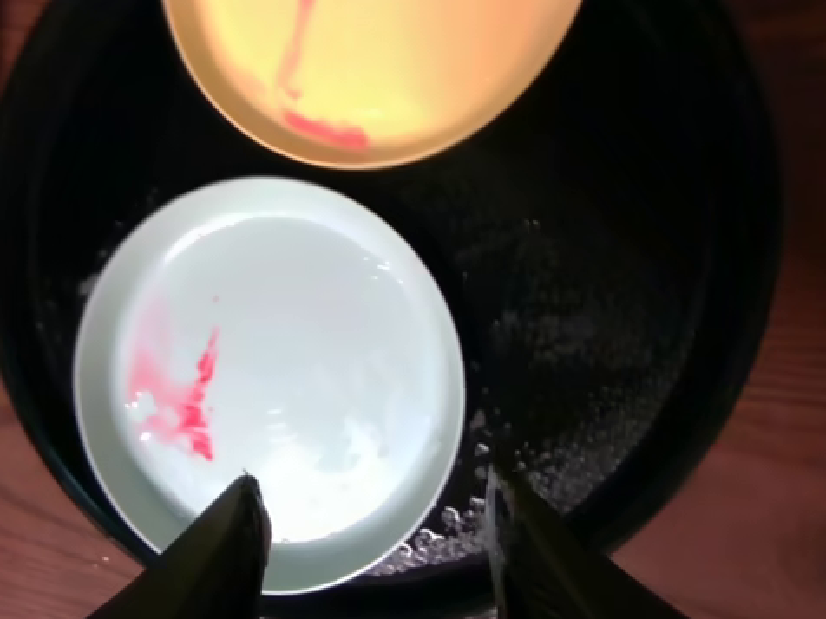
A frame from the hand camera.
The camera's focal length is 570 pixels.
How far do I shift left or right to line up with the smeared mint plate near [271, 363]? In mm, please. left: 42
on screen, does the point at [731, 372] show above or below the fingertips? above
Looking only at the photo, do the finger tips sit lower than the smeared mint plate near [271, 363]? yes
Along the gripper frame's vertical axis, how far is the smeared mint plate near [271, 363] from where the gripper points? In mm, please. down: 61
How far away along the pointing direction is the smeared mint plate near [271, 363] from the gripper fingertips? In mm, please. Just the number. 157
